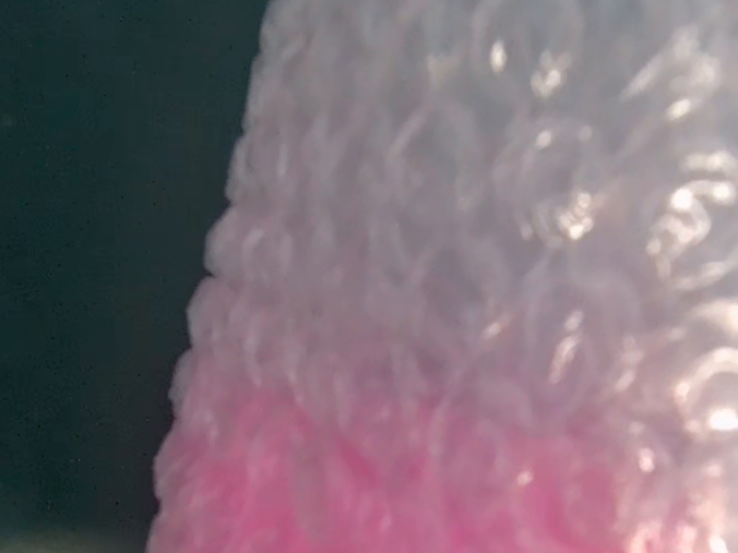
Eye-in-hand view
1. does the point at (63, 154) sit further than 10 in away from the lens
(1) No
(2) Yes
1
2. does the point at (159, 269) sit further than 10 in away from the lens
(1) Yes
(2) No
2
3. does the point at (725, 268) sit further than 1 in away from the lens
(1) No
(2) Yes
2
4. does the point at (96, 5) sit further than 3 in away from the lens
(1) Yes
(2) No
1
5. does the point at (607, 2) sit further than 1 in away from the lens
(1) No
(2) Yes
2
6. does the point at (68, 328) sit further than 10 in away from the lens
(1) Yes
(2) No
2
